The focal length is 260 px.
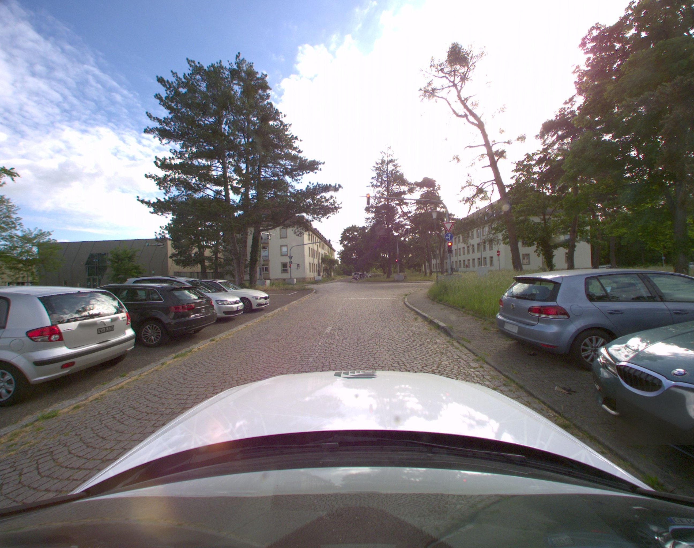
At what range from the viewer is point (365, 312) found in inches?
404

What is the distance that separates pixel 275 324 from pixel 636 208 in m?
24.1

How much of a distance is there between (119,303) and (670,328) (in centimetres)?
770

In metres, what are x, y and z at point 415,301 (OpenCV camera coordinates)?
(3.15, 1.42, 12.74)

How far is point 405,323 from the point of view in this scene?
25.5 feet

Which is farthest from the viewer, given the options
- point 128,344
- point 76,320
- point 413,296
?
point 413,296

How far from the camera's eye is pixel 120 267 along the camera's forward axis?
39905 mm

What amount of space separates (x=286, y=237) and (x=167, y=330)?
4825cm

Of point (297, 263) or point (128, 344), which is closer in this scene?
point (128, 344)

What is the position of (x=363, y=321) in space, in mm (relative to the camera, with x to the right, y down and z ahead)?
(357, 1538, 8253)

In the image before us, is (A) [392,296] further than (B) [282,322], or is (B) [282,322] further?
(A) [392,296]

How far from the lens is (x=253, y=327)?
830 cm

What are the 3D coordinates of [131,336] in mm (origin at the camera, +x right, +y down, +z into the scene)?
(-4002, 1142, 4705)

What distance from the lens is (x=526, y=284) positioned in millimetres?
4947

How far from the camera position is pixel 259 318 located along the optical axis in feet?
33.6

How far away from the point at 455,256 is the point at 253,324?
77.7 m

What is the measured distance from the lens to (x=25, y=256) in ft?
97.7

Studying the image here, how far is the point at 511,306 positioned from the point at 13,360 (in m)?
7.42

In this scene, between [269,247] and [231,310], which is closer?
[231,310]

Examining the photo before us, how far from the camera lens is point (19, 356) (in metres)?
3.38

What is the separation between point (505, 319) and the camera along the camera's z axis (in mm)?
4848

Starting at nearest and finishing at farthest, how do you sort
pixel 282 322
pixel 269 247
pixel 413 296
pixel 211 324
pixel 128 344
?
pixel 128 344 → pixel 211 324 → pixel 282 322 → pixel 413 296 → pixel 269 247

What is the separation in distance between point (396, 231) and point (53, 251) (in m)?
45.1
